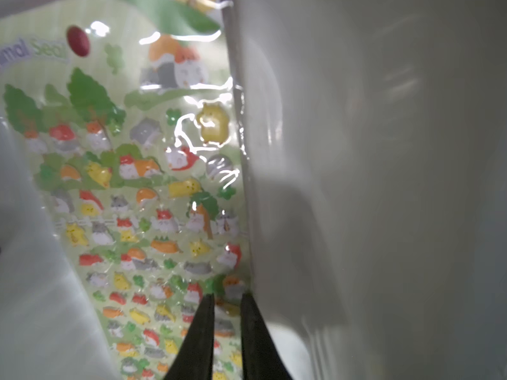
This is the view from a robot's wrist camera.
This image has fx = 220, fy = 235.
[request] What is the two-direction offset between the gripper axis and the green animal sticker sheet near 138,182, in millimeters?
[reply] 33mm to the left, 54mm up.
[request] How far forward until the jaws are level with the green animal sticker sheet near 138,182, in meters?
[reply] 0.006m.
